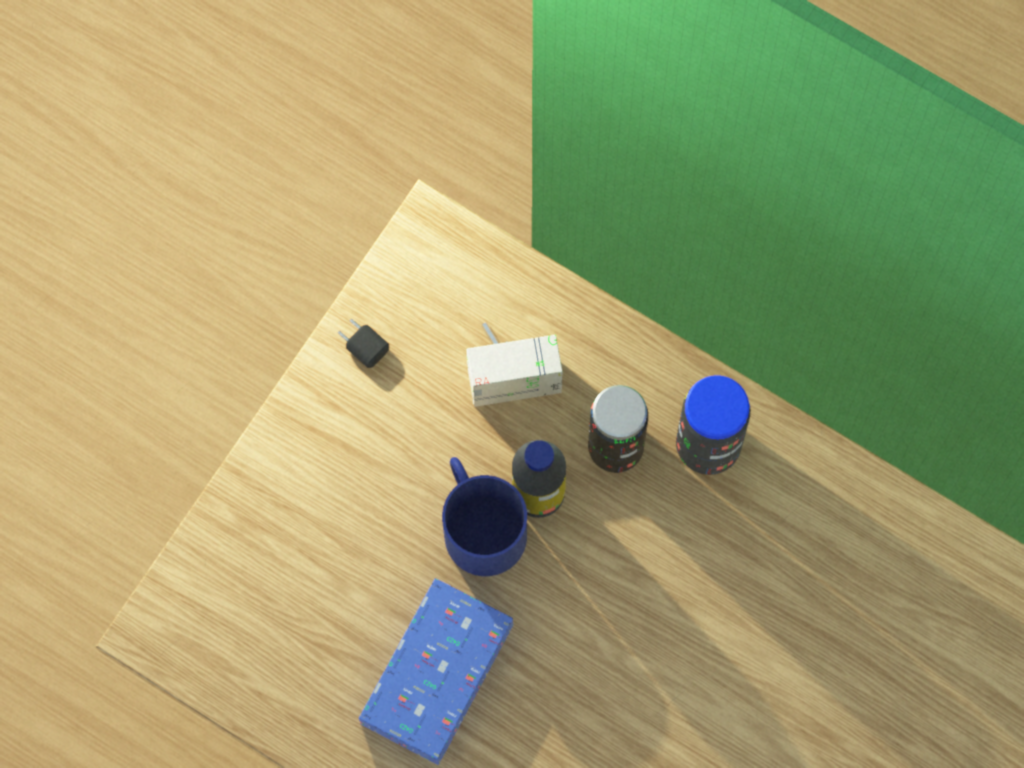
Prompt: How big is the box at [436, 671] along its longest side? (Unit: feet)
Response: 0.6 feet

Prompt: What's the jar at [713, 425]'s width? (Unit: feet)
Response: 0.2 feet

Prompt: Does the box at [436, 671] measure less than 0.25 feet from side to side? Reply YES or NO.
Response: NO

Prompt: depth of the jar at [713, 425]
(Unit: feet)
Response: 9.5 feet

